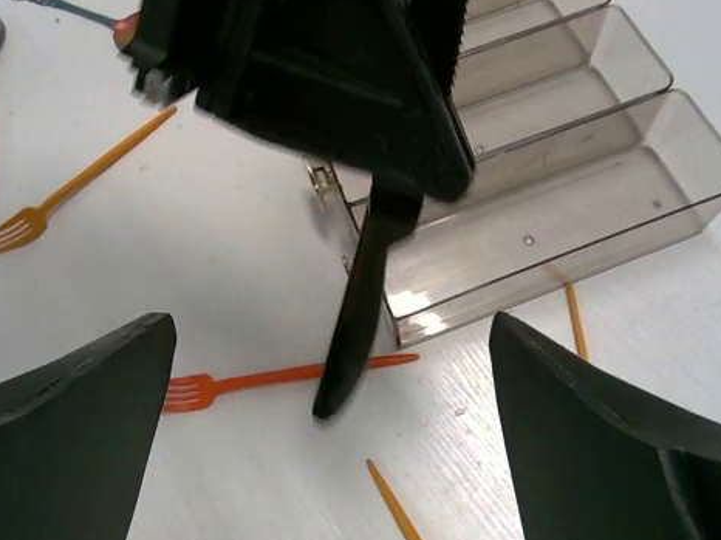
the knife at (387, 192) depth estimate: 7.6 in.
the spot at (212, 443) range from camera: 14.8 in.
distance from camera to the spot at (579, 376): 4.1 in.
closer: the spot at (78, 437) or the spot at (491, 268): The spot at (78, 437).
